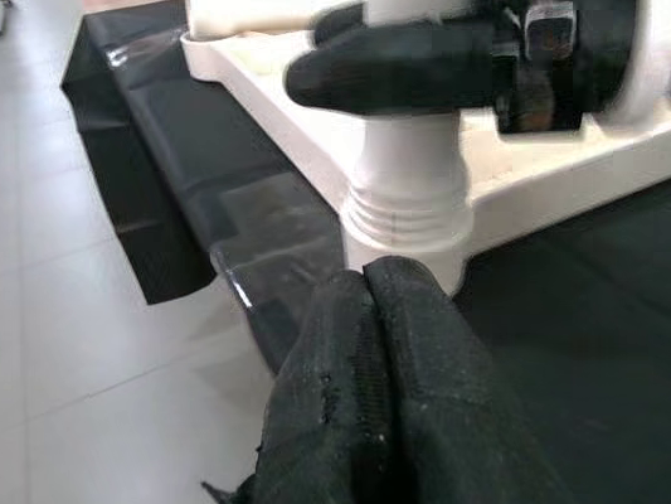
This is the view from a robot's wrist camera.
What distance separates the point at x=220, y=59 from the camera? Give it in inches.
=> The camera is 16.0 inches from the point at x=220, y=59.
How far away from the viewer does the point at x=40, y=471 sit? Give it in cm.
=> Looks like 86.3 centimeters.
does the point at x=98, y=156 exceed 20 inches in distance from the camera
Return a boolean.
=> True
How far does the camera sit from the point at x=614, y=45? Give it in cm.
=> I'd say 11.8 centimeters.
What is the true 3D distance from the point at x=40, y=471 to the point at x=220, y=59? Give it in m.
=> approx 0.804 meters
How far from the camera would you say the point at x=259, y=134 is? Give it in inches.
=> I'd estimate 14.9 inches.
